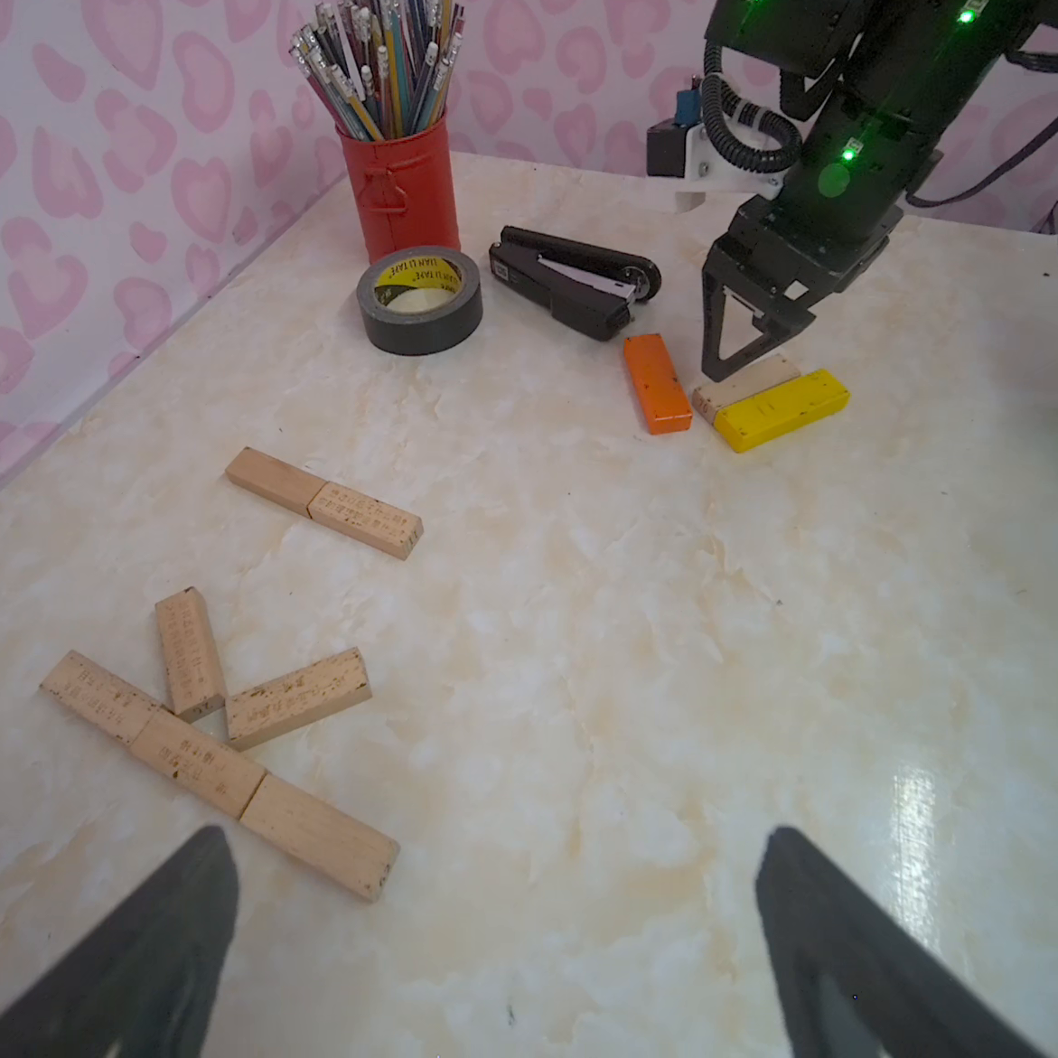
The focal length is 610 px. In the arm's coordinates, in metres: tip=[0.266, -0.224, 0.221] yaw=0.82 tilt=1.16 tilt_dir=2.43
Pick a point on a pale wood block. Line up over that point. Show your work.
Pale wood block: at (330, 841)
Spot straight below the gripper: (538, 973)
Offset right in the picture ≈ -0.096 m
Offset up in the picture ≈ 0.047 m
Picture right, in the arm's axes = (cos(yaw), sin(yaw)) = (cos(0.82), sin(0.82)) = (0.682, 0.731)
Picture up, in the arm's axes = (-sin(yaw), cos(yaw)) = (-0.731, 0.682)
Move = offset right × picture right + offset up × picture up = -0.096 × (0.682, 0.731) + 0.047 × (-0.731, 0.682) = (-0.100, -0.038) m
Goal = tip + move = (0.266, -0.224) + (-0.100, -0.038) = (0.166, -0.262) m
Length of the move = √((-0.100)² + (-0.038)²) = 0.107 m
Lined up to begin with (within 0.02 m)? 0.107 ≥ 0.02, so no
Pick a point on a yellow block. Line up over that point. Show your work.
Yellow block: at (812, 397)
Spot straight below the gripper: (538, 973)
Offset right in the picture ≈ 0.203 m
Offset up in the picture ≈ 0.303 m
Picture right, in the arm's axes = (cos(yaw), sin(yaw)) = (cos(0.82), sin(0.82)) = (0.682, 0.731)
Picture up, in the arm's axes = (-sin(yaw), cos(yaw)) = (-0.731, 0.682)
Move = offset right × picture right + offset up × picture up = 0.203 × (0.682, 0.731) + 0.303 × (-0.731, 0.682) = (-0.083, 0.355) m
Goal = tip + move = (0.266, -0.224) + (-0.083, 0.355) = (0.183, 0.131) m
Length of the move = √((-0.083)² + 0.355²) = 0.365 m
Lined up to begin with (within 0.02 m)? 0.365 ≥ 0.02, so no
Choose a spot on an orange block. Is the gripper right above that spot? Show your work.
Orange block: at (661, 397)
Spot straight below the gripper: (538, 973)
Offset right in the picture ≈ 0.101 m
Offset up in the picture ≈ 0.311 m
Picture right, in the arm's axes = (cos(yaw), sin(yaw)) = (cos(0.82), sin(0.82)) = (0.682, 0.731)
Picture up, in the arm's axes = (-sin(yaw), cos(yaw)) = (-0.731, 0.682)
Move = offset right × picture right + offset up × picture up = 0.101 × (0.682, 0.731) + 0.311 × (-0.731, 0.682) = (-0.158, 0.286) m
Goal = tip + move = (0.266, -0.224) + (-0.158, 0.286) = (0.108, 0.062) m
Length of the move = √((-0.158)² + 0.286²) = 0.327 m
Lined up (within 0.02 m)? 0.327 ≥ 0.02, so no
